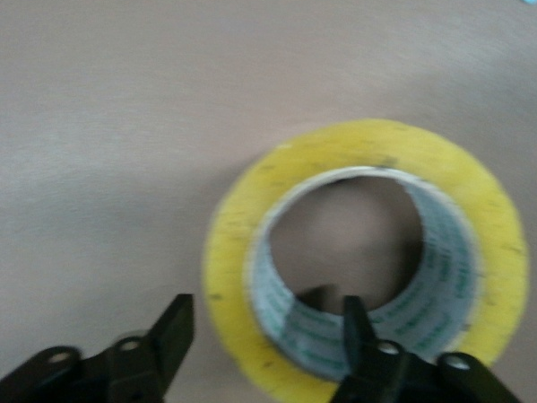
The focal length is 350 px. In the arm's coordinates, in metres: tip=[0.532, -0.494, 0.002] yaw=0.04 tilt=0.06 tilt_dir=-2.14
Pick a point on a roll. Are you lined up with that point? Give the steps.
Roll: at (363, 259)
Where the gripper would land: (267, 322)
Offset right in the picture ≈ 0.045 m
Offset up in the picture ≈ 0.030 m
Picture right, in the arm's axes = (cos(yaw), sin(yaw)) = (cos(0.04), sin(0.04)) = (0.999, 0.040)
Picture up, in the arm's axes = (-sin(yaw), cos(yaw)) = (-0.040, 0.999)
Move = offset right × picture right + offset up × picture up = 0.045 × (0.999, 0.040) + 0.030 × (-0.040, 0.999) = (0.044, 0.032) m
New position = tip + move = (0.532, -0.494) + (0.044, 0.032) = (0.576, -0.462) m
Distance to move = √(0.044² + 0.032²) = 0.054 m
Lined up (within 0.02 m)? 0.054 ≥ 0.02, so no
